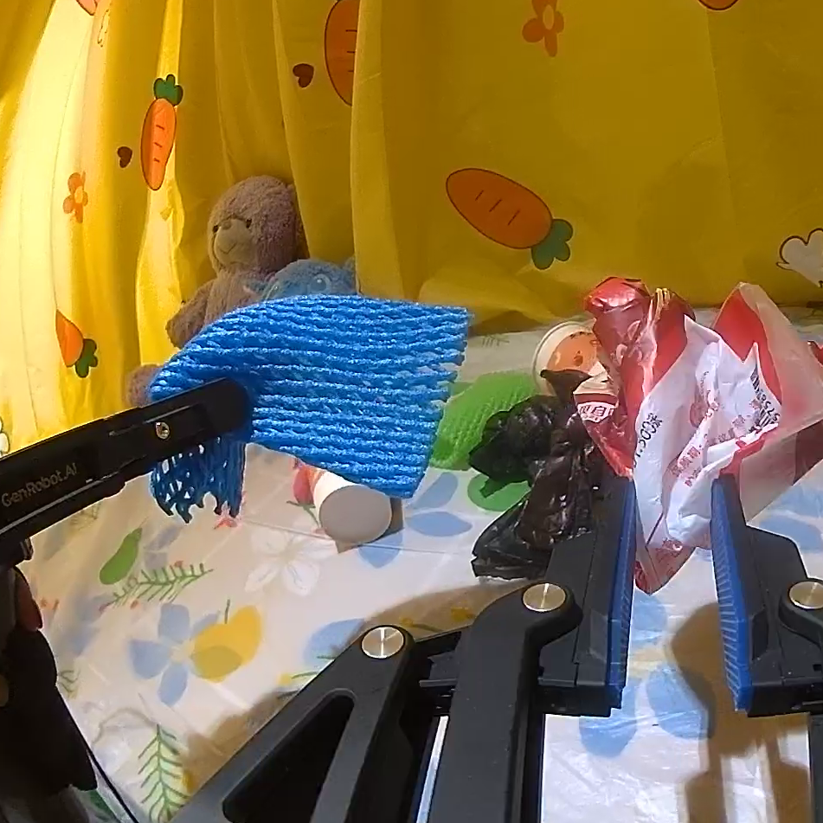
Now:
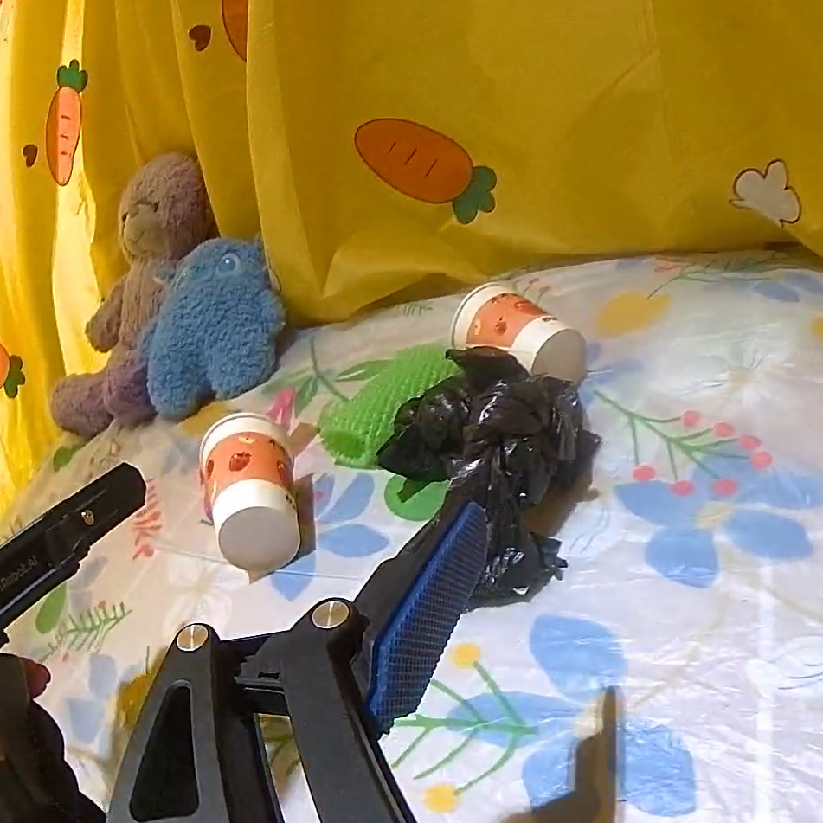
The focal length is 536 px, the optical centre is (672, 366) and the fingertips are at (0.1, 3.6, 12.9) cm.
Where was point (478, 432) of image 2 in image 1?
[564, 434]
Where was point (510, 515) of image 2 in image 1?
[585, 502]
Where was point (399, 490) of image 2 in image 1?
[481, 487]
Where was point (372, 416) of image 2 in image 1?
[462, 424]
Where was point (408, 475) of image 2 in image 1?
[491, 475]
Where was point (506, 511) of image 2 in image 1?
[582, 499]
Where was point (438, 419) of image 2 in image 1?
[525, 428]
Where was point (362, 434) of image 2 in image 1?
[452, 438]
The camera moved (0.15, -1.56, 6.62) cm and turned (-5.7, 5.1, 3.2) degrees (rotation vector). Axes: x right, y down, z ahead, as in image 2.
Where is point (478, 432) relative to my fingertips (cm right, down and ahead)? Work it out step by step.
Same point in image 1: (564, 434)
Lens distortion: small
Corrected for the turn = (564, 434) rotated by (5.7, -5.1, -3.2) degrees = (517, 389)
Parallax in y = 389 − 432 = -43 px
Pixels from centre = 389 − 366 = 23 px
Depth = (focal length × move down − pixels from centre × move ahead) / parallax = (536 × (-1.56) − 23 × 6.62) / (-43) = (-836.16 − 152.26) / (-43) = -988.42 / (-43) = 23.0 cm
Right of the camera ≈ -8.8 cm
Down from the camera ≈ 3.0 cm
From the fingertips = (right, down, depth) − fingertips = (-8.8, 3.0, 23.0) − (0.1, 3.6, 12.9) = (-8.9, -0.6, 10.1) cm
Between the fingers? no
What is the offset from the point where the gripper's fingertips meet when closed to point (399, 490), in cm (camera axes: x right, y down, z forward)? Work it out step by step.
Same point in image 1: (481, 487)
Lens distortion: too large to triangulate
Depth by eye ≈ 29.1 cm
Right of the camera ≈ -16.7 cm
Down from the camera ≈ 7.6 cm
From the fingertips = (right, down, depth) − fingertips = (-16.7, 7.6, 29.1) − (0.1, 3.6, 12.9) = (-16.8, 4.0, 16.2) cm
Between the fingers? no
